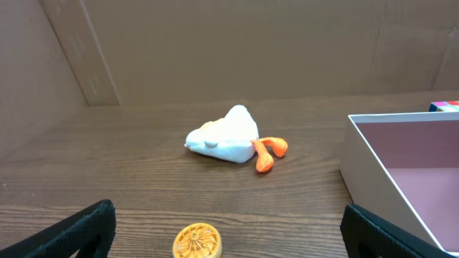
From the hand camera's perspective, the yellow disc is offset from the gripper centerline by 14cm down.
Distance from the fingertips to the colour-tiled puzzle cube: 44cm.
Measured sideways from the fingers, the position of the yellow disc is 3cm to the left.
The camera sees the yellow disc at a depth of 25cm.
